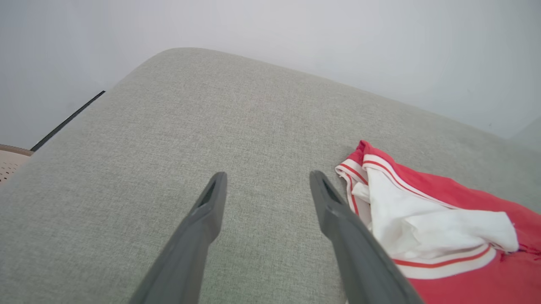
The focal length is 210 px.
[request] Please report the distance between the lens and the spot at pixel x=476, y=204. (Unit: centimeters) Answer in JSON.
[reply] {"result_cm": 21.7}
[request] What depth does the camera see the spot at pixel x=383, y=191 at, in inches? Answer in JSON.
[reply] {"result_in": 7.7}
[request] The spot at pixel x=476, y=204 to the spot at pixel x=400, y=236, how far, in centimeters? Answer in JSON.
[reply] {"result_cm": 12.5}
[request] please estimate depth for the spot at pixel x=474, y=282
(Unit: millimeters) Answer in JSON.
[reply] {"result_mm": 169}
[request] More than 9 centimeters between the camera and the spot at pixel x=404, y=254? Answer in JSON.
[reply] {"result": true}
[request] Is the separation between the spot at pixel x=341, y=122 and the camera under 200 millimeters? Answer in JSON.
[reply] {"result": false}
